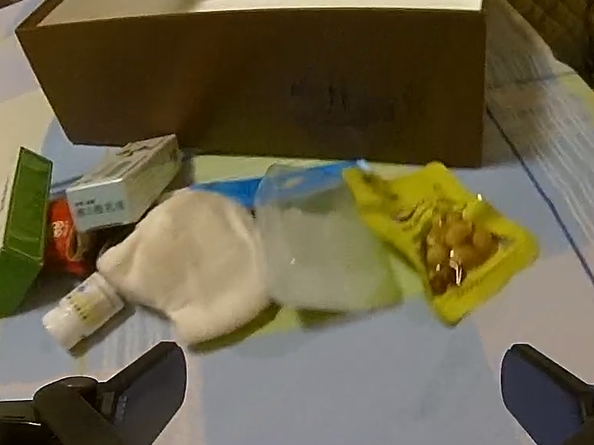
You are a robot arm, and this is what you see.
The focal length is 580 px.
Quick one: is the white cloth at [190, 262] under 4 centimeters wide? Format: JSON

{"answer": false}

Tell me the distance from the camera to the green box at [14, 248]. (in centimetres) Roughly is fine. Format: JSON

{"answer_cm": 32}

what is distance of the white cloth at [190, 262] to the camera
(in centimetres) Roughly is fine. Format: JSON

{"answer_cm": 30}

